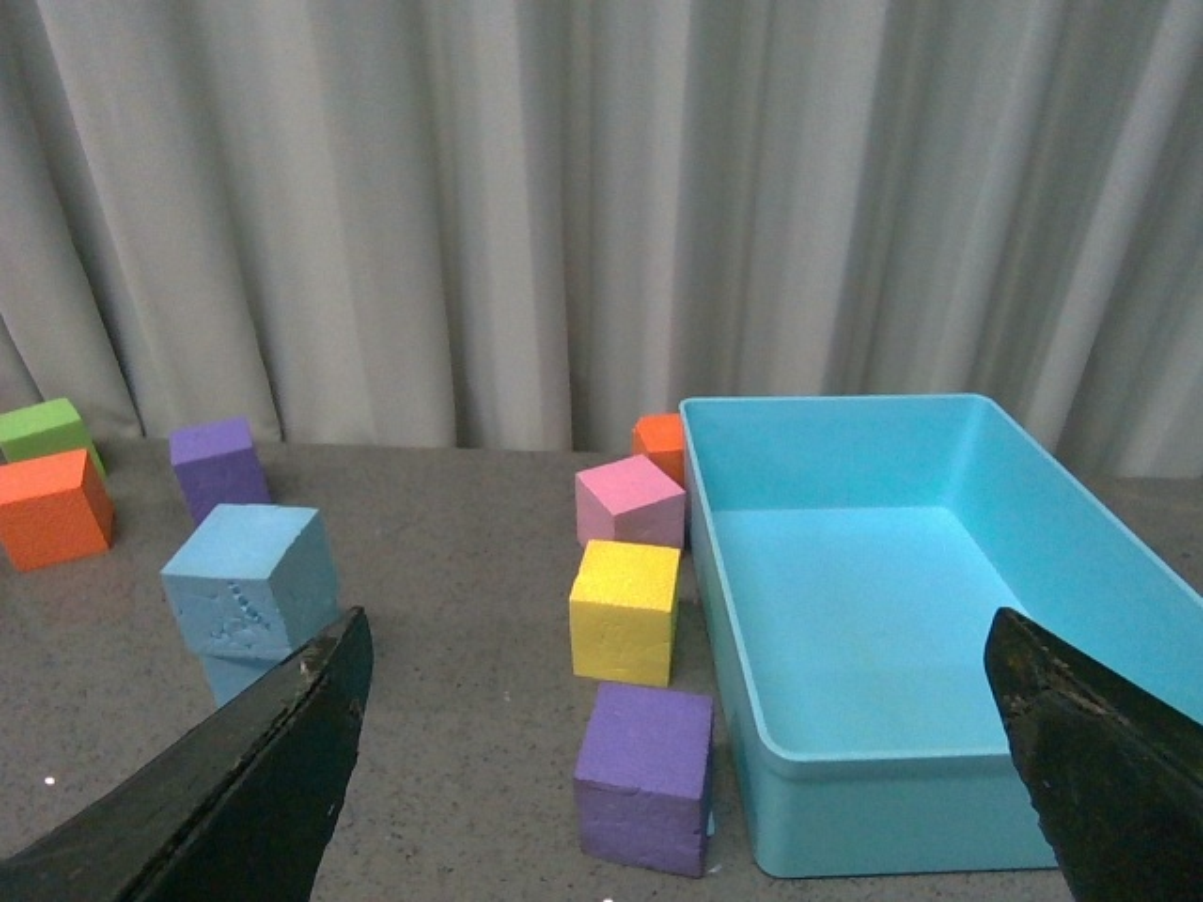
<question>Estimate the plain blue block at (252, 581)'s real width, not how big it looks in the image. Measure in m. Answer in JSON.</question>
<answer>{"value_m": 0.094}</answer>
